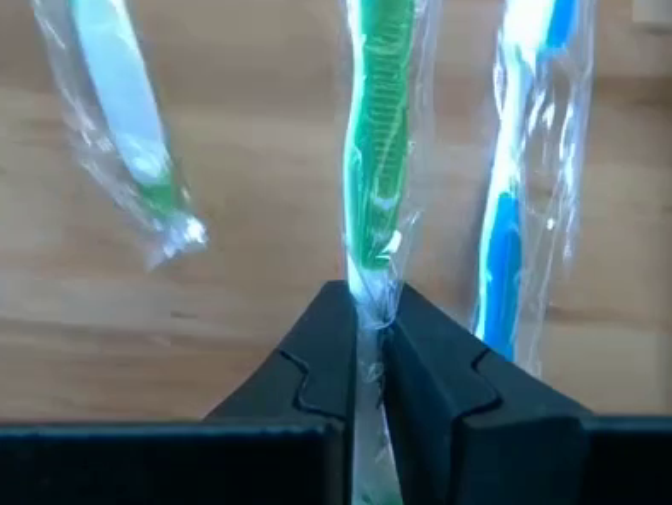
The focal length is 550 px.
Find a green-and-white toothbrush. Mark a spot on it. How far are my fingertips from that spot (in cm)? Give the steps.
Where the fingertips would meet: pixel (372, 298), depth ≈ 10.9 cm
Green-and-white toothbrush: pixel (111, 69), depth ≈ 14.5 cm
Forward = object depth − fingertip depth = 14.5 − 10.9 = 3.6 cm
Right of the fingertips ≈ -6.5 cm
Down from the fingertips ≈ -5.4 cm
Straight-line distance = √(forward² + right² + down²) = √(3.6² + (-6.5)² + (-5.4)²) = 9.2 cm
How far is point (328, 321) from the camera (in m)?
0.08
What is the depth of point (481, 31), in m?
0.15
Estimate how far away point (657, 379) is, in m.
0.14
